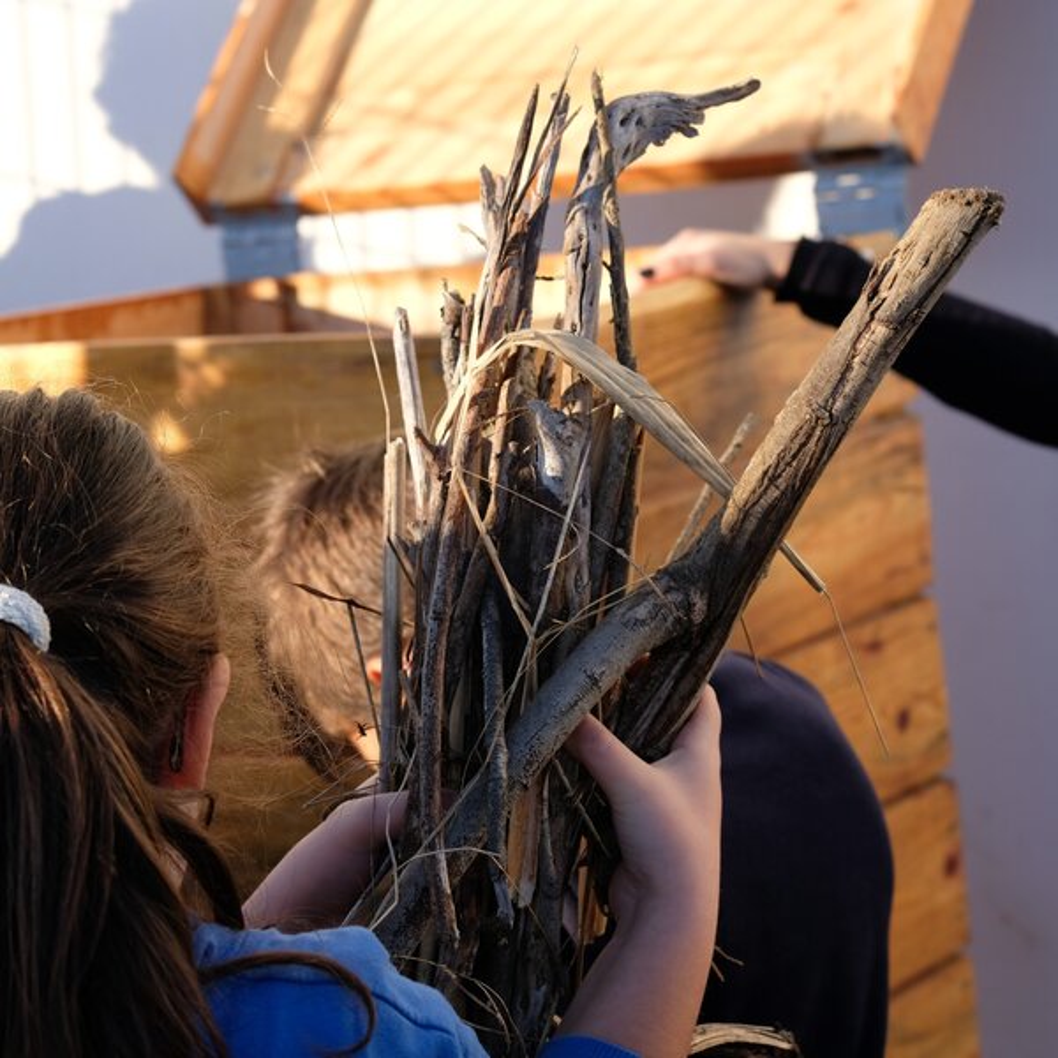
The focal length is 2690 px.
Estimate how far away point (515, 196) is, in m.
1.557
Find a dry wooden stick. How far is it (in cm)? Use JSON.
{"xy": [729, 535], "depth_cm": 148.3}
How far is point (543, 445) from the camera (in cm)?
149.6
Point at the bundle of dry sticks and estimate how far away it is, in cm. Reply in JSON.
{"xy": [568, 565], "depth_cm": 151.2}
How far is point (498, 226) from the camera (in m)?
1.554
